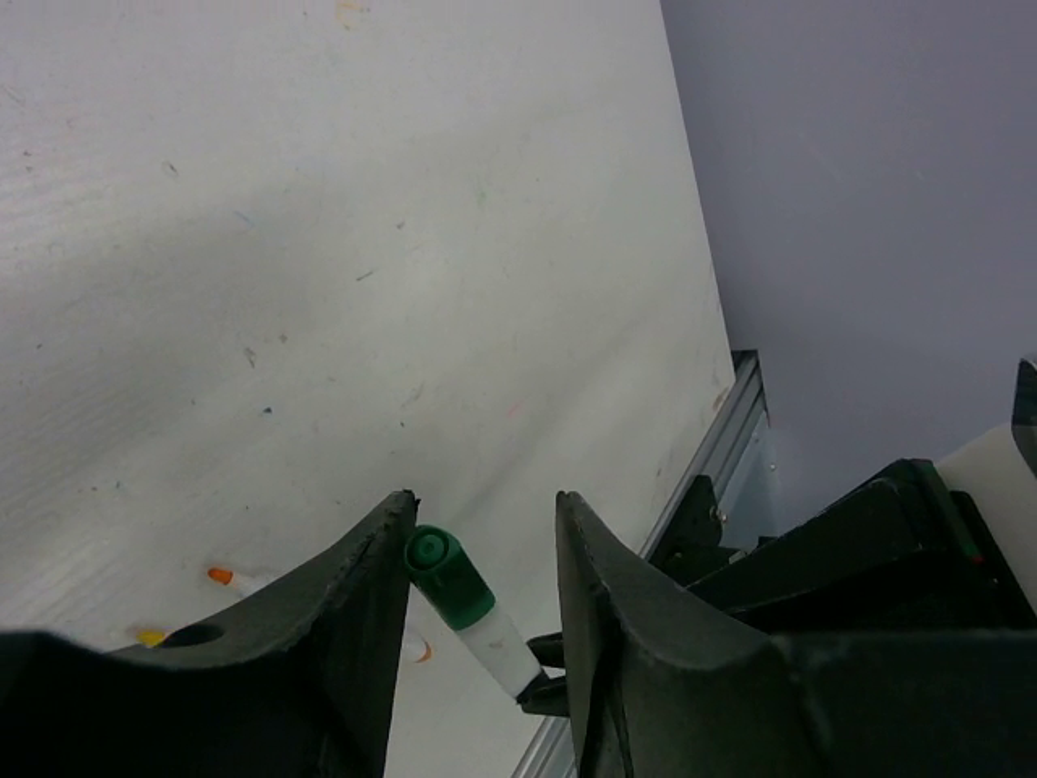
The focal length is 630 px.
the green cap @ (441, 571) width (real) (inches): 0.5
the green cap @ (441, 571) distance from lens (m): 0.133
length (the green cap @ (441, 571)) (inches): 1.0
